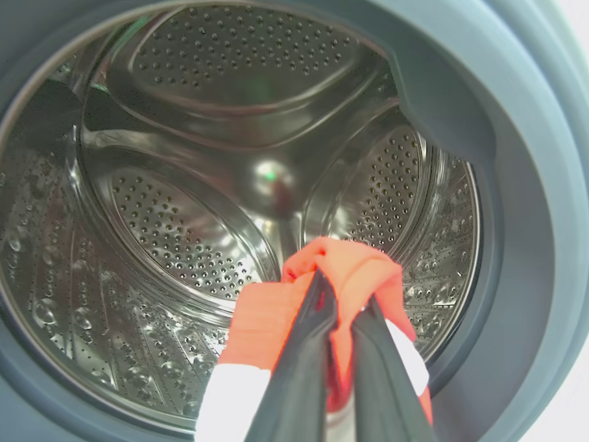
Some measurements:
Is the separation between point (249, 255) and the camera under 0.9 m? Yes.
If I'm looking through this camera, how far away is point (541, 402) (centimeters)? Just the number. 13.3
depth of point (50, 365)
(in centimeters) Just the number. 24.0
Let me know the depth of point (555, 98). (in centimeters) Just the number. 8.0
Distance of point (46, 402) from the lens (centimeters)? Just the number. 22.3
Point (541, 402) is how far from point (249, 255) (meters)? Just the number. 0.380
